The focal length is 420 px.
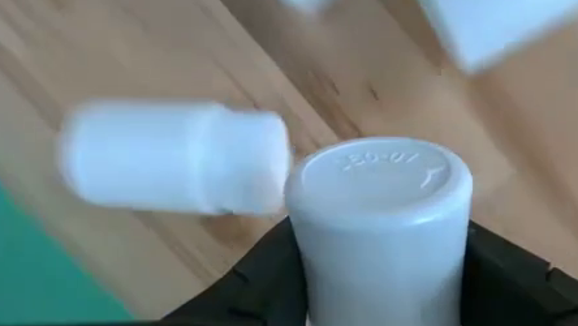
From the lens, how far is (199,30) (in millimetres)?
172

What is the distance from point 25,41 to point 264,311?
7.50 inches

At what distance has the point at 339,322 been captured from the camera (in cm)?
8.5

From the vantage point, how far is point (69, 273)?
0.226m

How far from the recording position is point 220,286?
2.77 inches

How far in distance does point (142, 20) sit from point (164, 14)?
0.010 m

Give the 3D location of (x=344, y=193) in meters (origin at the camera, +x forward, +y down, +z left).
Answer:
(0.080, 0.006, -0.011)

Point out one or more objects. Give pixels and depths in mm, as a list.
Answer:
- white pill bottle (378, 205): 74 mm
- cap (311, 275): 85 mm

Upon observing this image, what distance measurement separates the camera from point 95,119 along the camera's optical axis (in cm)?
15.9

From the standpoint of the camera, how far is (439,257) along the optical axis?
7.4cm

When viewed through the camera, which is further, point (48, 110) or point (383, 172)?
point (48, 110)

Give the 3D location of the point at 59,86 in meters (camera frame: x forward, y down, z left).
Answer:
(0.199, -0.034, 0.100)

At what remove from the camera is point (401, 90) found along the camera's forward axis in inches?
6.03

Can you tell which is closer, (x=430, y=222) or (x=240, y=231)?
(x=430, y=222)

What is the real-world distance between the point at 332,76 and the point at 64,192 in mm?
141

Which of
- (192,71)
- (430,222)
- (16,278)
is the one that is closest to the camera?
(430,222)

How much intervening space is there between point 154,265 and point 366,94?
0.129 metres

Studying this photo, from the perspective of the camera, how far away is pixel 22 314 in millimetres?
244
